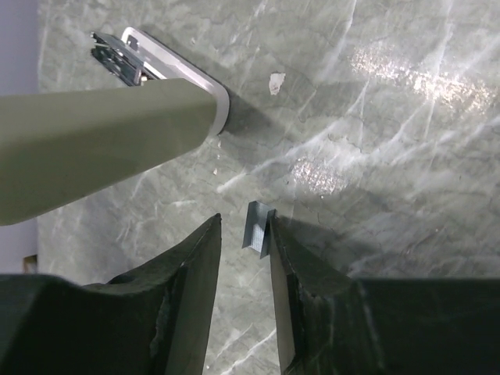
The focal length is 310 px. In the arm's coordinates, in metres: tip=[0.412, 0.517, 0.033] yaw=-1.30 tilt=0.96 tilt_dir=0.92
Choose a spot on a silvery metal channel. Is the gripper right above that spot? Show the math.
Silvery metal channel: at (255, 227)
Spot straight below the gripper: (260, 218)
Gap right in the image ≈ -0.004 m
Gap up in the image ≈ -0.005 m
Image right, in the arm's axes = (cos(yaw), sin(yaw)) = (cos(-1.30), sin(-1.30)) = (0.267, -0.964)
Image up, in the arm's axes = (-sin(yaw), cos(yaw)) = (0.964, 0.267)
Move = gap right * image right + gap up * image up = -0.004 * (0.267, -0.964) + (-0.005) * (0.964, 0.267) = (-0.006, 0.003) m
Target = tip + move = (0.412, 0.517) + (-0.006, 0.003) = (0.406, 0.520) m
Distance to move = sqrt((-0.006)^2 + 0.003^2) = 0.007 m
Lined up (within 0.02 m)? 0.007 < 0.02, so yes
